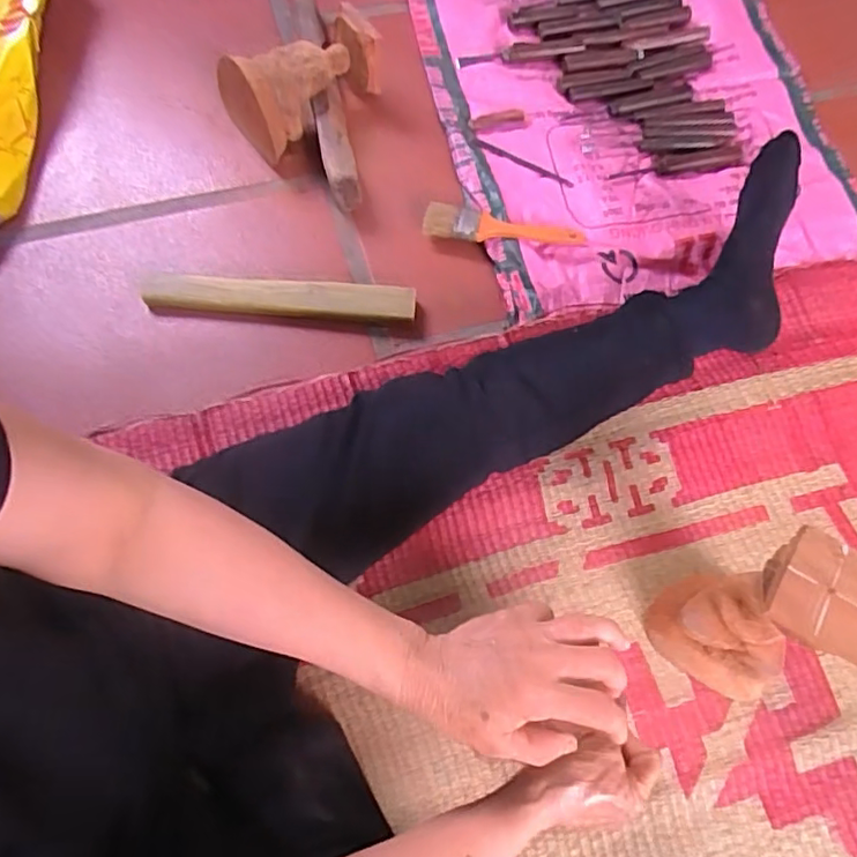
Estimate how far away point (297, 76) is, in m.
0.72
